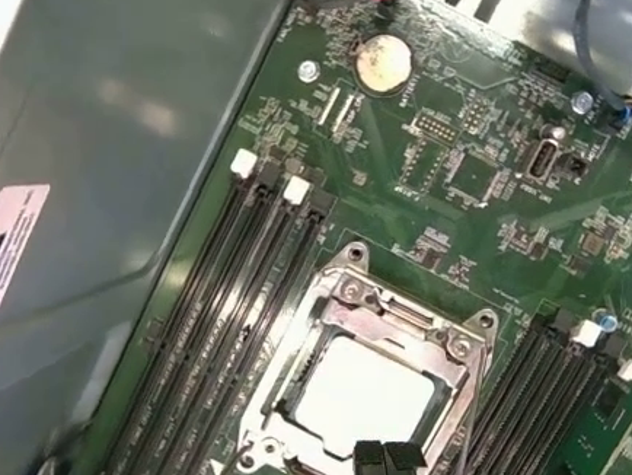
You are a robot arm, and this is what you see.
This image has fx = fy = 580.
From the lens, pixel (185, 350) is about 22.6 centimetres away.
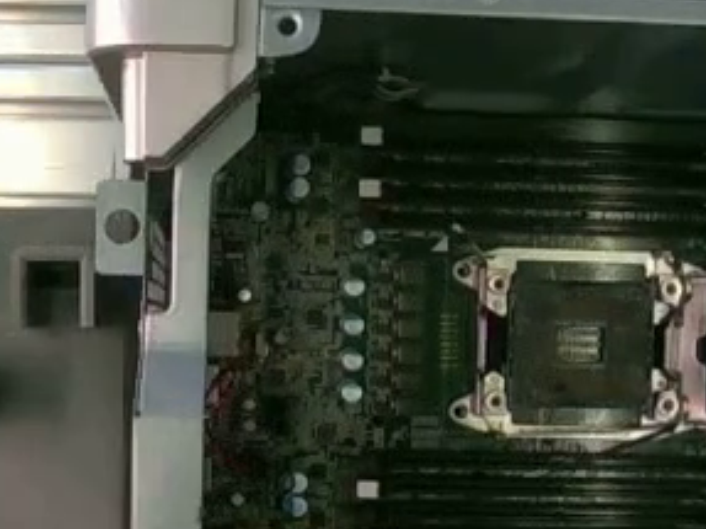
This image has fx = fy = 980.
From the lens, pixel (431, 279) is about 39.7 centimetres away.
